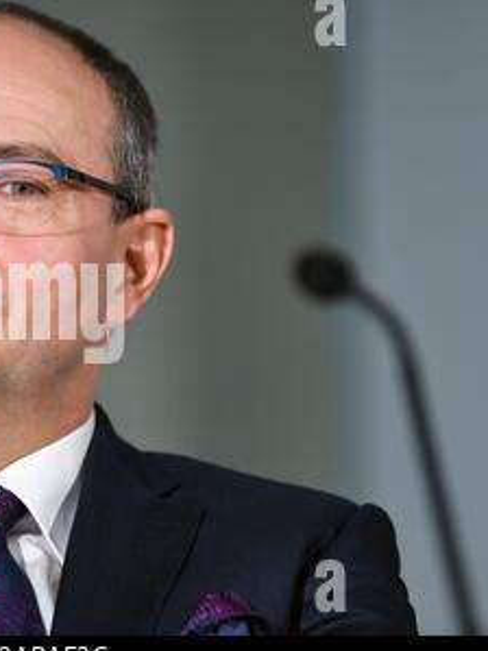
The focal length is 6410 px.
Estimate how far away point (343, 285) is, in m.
2.93
